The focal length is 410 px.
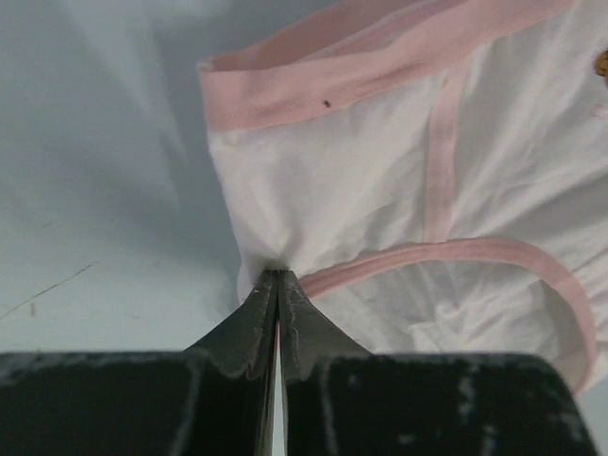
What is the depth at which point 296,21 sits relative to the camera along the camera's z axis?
11.5 centimetres

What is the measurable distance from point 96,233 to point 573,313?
203 mm

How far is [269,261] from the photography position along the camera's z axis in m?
0.144

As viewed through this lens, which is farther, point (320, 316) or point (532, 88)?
point (532, 88)

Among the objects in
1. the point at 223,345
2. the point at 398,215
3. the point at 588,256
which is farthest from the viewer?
the point at 588,256

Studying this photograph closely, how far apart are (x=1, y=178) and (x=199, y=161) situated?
59 mm

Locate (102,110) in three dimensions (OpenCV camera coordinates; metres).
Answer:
(-0.058, -0.034, 0.114)

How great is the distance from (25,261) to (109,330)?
3.8cm

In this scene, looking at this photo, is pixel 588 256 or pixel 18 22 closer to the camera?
pixel 18 22

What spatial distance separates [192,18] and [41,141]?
56 mm

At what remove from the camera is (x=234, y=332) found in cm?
8.8

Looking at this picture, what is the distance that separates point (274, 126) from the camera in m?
0.123

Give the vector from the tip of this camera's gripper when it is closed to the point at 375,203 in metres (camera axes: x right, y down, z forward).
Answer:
(0.035, -0.028, -0.003)

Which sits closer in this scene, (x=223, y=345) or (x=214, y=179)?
(x=223, y=345)

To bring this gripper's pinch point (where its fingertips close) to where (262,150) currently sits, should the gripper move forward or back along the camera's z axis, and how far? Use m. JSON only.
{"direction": "back", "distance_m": 0.023}

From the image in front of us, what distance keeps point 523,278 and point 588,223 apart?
0.032m

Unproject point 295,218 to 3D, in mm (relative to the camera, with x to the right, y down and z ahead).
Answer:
(-3, -3, 139)

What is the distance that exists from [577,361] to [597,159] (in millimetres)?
109

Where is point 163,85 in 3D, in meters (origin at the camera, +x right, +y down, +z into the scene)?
(-0.040, -0.041, 0.115)

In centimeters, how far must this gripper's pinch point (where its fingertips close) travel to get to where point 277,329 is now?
5.8

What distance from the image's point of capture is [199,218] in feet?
0.444

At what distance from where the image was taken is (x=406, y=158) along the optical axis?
0.139 metres

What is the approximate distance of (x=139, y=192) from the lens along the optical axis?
0.417 feet

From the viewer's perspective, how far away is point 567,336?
0.197 meters

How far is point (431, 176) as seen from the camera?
0.144 metres

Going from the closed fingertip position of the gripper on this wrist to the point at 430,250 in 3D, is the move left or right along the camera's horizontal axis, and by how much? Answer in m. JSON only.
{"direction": "right", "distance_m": 0.058}

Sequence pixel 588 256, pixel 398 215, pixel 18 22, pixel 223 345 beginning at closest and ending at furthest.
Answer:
pixel 223 345 → pixel 18 22 → pixel 398 215 → pixel 588 256
